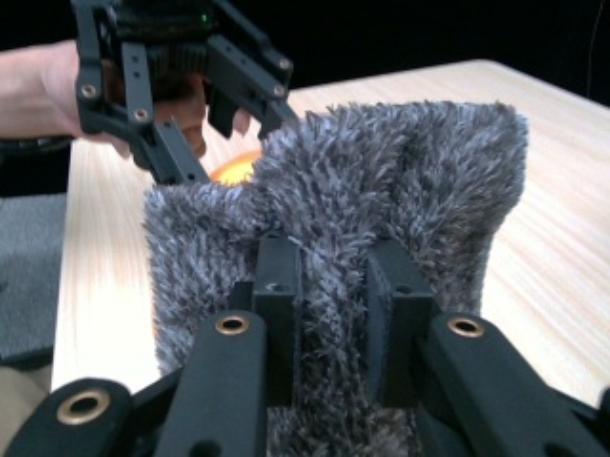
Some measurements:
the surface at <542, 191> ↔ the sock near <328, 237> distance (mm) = 351
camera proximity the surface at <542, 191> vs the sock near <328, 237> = sock near <328, 237>
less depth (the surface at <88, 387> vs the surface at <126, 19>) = surface at <88, 387>
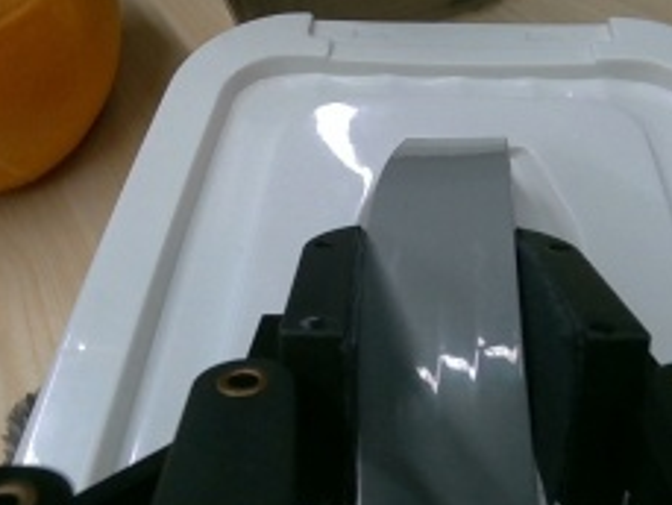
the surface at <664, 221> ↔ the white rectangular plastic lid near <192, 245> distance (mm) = 109
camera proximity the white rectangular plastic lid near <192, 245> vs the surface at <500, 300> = surface at <500, 300>
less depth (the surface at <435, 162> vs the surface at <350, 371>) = surface at <350, 371>
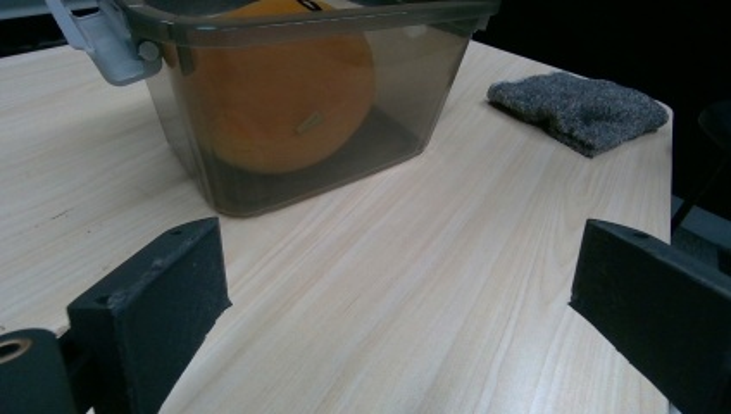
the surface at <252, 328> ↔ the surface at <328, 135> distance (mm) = 125
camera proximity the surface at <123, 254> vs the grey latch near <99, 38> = grey latch near <99, 38>
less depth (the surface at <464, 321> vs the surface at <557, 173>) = surface at <464, 321>
